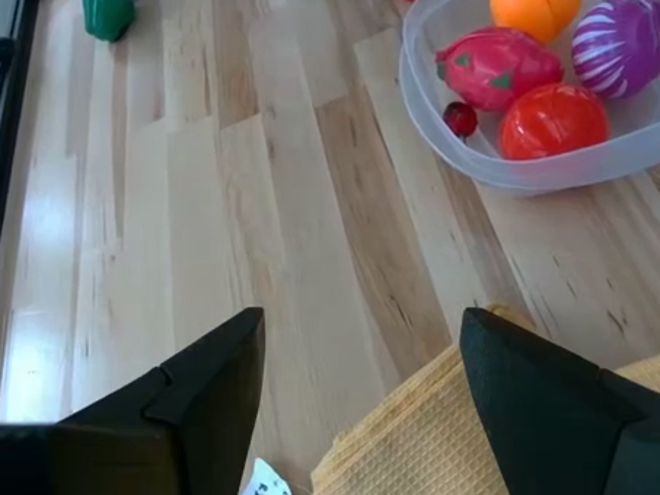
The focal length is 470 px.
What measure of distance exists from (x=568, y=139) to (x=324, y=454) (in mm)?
217

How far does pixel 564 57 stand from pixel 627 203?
4.26 inches

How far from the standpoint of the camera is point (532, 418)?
0.254 ft

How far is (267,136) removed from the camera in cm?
38.1

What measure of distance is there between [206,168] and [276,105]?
7.8cm

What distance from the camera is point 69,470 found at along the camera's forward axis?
37 mm

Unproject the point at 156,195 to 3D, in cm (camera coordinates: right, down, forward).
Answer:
(-14.6, -4.3, 39.6)

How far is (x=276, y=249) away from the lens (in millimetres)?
332

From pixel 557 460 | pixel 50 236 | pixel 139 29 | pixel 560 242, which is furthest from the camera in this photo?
pixel 139 29

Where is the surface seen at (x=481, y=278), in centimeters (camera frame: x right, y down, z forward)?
(8.9, 1.8, 27.6)

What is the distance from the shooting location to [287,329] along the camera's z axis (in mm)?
304

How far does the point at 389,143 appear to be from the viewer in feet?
1.108

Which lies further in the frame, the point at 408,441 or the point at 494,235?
the point at 494,235

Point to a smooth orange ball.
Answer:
(533, 3)

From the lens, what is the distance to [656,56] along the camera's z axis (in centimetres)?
24.2

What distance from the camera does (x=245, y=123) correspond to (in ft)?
1.301

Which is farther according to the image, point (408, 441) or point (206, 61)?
point (206, 61)

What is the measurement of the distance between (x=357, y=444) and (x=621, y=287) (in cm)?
16.1
